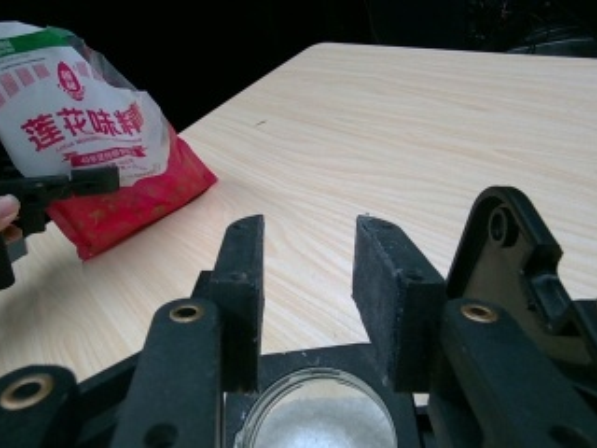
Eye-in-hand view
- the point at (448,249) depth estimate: 29.2cm
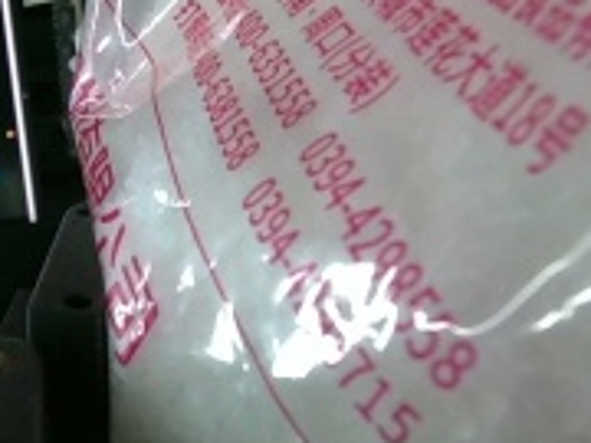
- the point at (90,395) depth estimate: 8.6cm
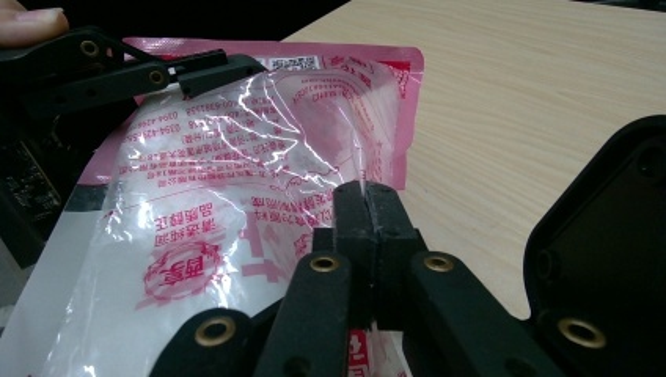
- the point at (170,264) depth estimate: 9.2cm
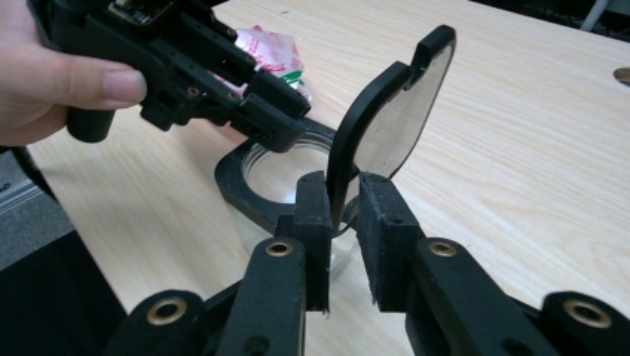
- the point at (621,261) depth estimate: 22.3cm
